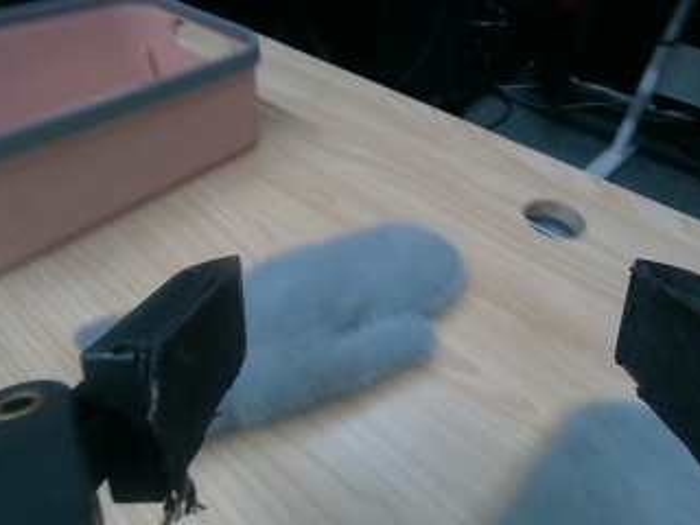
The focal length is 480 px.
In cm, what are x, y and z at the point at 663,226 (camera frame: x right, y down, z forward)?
(25.5, -2.9, 36.7)

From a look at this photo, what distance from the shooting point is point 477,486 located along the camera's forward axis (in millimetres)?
224

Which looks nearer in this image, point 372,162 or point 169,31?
point 372,162

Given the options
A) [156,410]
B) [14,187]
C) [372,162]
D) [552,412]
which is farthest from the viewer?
[372,162]

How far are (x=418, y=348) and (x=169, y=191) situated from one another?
0.779 ft

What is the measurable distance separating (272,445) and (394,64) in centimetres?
169.3

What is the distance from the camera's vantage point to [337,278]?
0.273 m

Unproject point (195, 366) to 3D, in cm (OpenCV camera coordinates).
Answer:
(-2.4, 1.6, 7.6)

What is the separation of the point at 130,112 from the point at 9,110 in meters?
0.199

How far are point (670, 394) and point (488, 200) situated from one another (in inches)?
12.75

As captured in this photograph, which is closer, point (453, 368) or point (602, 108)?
point (453, 368)

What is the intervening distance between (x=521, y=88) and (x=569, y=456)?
1914mm

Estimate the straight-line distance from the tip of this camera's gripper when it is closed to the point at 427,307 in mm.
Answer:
180

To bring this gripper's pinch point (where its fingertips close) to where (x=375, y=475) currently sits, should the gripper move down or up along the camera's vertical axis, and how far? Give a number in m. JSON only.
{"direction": "down", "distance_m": 0.096}

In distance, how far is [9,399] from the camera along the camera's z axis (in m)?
0.063

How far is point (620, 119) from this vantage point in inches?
64.13

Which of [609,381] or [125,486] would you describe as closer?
[125,486]

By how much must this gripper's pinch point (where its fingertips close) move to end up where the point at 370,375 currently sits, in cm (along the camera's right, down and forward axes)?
(-0.6, 5.3, 14.2)

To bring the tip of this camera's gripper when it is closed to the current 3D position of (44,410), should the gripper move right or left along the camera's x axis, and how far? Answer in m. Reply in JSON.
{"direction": "left", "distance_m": 0.054}

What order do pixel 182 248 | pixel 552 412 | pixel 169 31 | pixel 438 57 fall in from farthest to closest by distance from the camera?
pixel 438 57 → pixel 169 31 → pixel 182 248 → pixel 552 412

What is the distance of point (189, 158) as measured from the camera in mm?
377

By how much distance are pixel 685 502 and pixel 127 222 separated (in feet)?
1.203

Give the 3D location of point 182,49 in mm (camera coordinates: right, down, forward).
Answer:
(-156, -200, 456)

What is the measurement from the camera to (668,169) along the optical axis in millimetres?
1514

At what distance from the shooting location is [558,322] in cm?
29.5

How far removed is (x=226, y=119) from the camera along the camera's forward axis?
384 millimetres

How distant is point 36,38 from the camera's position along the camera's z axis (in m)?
0.422
